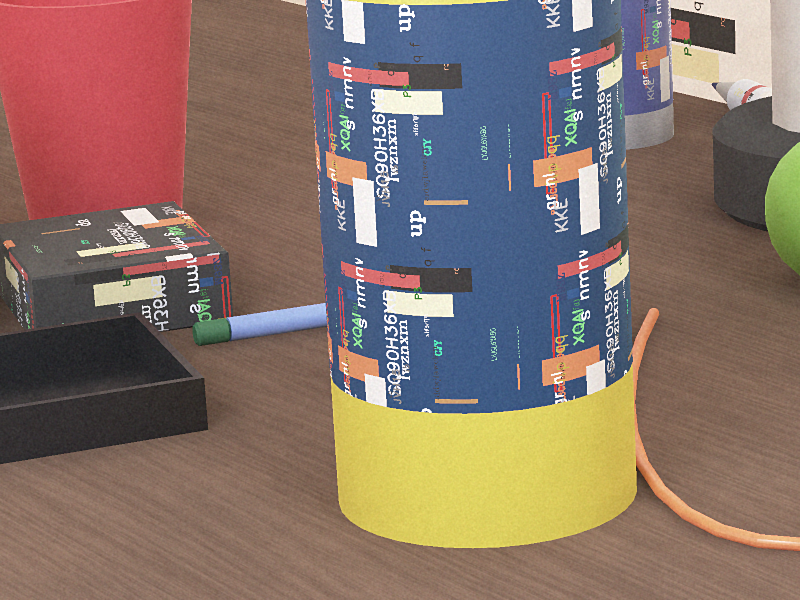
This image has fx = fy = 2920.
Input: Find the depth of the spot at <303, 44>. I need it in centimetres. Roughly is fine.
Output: 150 cm
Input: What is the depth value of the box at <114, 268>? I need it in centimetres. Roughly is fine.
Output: 102 cm
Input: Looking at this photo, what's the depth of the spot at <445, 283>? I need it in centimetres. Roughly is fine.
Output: 80 cm
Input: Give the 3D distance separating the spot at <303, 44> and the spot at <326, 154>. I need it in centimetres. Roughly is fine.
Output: 70 cm
